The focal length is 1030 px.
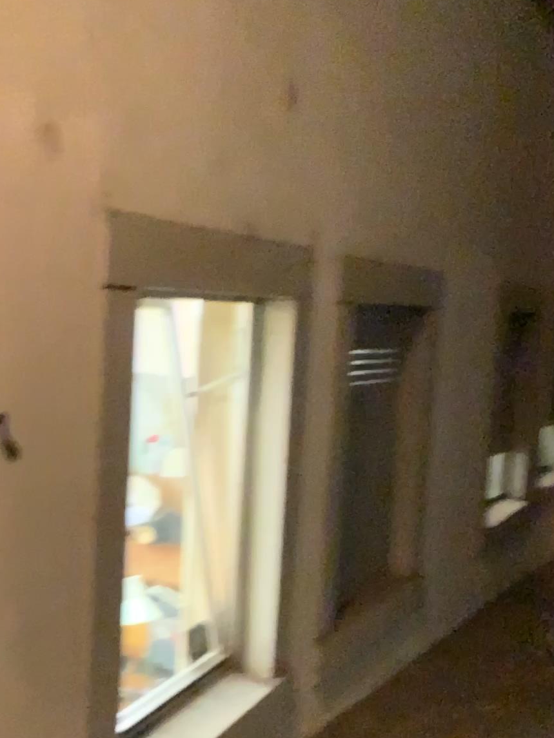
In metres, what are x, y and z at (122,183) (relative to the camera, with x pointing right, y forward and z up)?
(-0.30, 2.02, 0.36)

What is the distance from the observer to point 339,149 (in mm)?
3087

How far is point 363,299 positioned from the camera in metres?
3.42

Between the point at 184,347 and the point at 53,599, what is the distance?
141 cm

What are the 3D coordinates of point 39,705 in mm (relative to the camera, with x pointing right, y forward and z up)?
(-444, 1898, -630)

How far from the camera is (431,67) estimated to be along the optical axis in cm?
378

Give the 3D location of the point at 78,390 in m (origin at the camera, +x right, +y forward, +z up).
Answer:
(-0.38, 1.95, -0.04)

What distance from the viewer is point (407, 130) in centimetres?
360

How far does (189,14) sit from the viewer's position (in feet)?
7.27

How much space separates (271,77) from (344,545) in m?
1.66

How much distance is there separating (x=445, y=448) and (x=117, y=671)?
2.56 metres

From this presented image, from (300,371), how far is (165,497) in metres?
0.74

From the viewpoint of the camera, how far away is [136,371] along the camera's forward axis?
2141 mm

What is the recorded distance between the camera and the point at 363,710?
3.72 metres

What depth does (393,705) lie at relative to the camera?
3.82m

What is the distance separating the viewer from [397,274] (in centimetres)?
367
